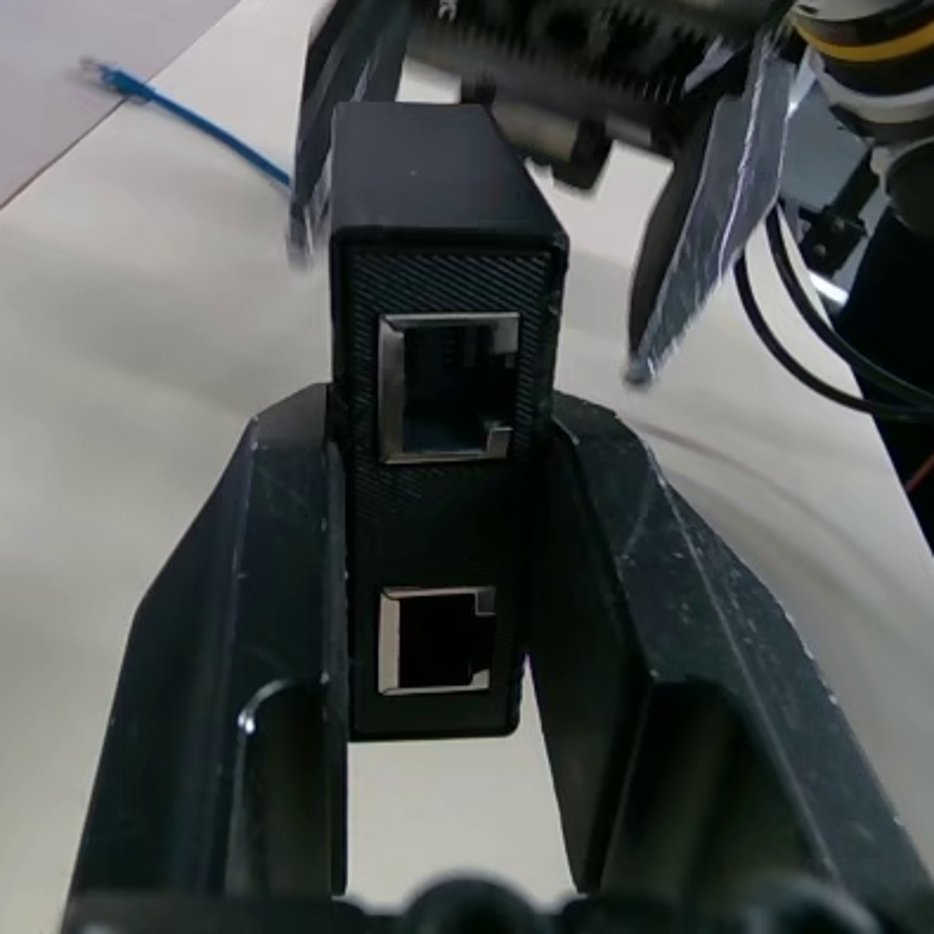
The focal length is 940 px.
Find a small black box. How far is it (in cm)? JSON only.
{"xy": [448, 242], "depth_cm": 7.6}
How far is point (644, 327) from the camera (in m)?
0.124
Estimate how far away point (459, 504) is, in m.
0.084
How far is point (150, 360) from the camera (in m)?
0.321
